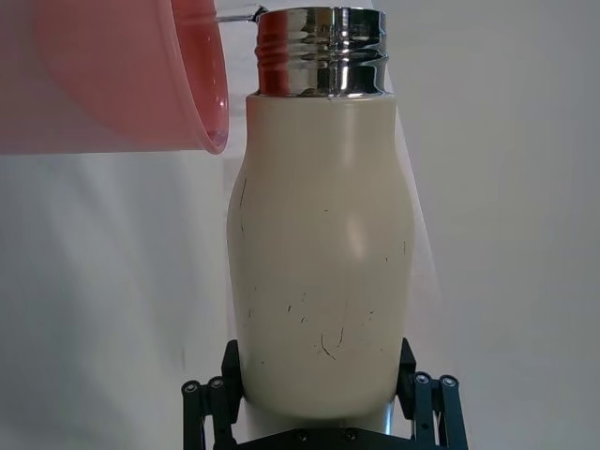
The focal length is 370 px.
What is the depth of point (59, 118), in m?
0.099
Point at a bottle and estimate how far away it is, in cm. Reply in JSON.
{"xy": [320, 217], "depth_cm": 11.2}
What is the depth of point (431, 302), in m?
0.528
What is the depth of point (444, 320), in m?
0.519
